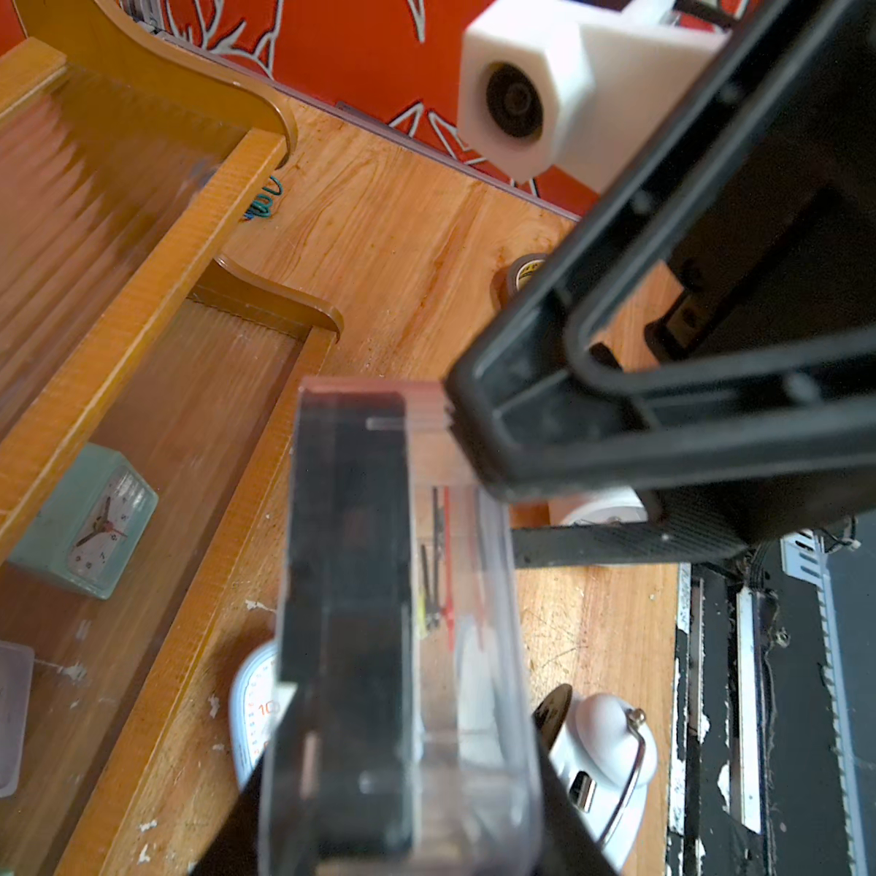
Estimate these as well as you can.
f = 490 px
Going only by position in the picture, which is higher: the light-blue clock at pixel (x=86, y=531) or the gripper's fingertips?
The light-blue clock at pixel (x=86, y=531)

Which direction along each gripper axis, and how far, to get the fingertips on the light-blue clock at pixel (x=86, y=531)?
15.0 cm left; 6.2 cm down; 12.7 cm forward

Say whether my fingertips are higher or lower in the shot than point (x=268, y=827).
Higher

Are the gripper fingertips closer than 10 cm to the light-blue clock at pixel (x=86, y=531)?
Nope

